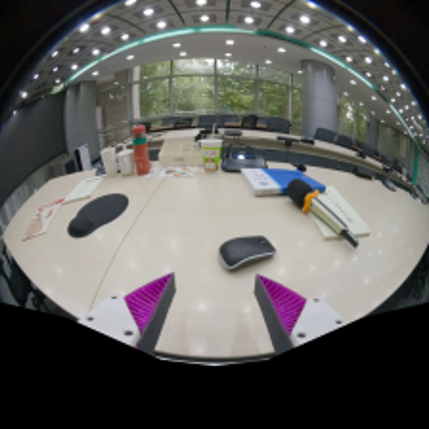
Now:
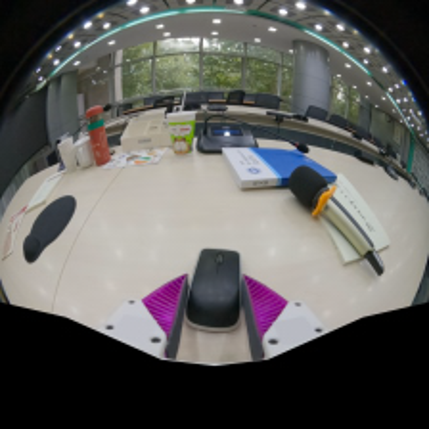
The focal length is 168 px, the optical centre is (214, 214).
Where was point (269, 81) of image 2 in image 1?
[280, 103]
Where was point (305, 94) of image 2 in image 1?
[314, 117]
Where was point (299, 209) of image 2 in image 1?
[294, 208]
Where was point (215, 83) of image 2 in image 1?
[229, 105]
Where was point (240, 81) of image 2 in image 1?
[253, 103]
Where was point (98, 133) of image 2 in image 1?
[142, 148]
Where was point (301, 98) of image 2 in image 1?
[310, 121]
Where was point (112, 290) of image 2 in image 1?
[172, 246]
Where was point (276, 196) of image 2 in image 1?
[279, 200]
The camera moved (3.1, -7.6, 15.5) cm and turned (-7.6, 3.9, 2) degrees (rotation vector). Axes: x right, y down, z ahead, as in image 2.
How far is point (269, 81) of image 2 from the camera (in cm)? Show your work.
Match in image 1: (280, 103)
Lens distortion: too large to triangulate
Depth by eye ~ 375.6 cm
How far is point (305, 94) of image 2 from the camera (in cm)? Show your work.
Match in image 1: (314, 117)
Lens distortion: too large to triangulate
Depth by eye ~ 257.1 cm
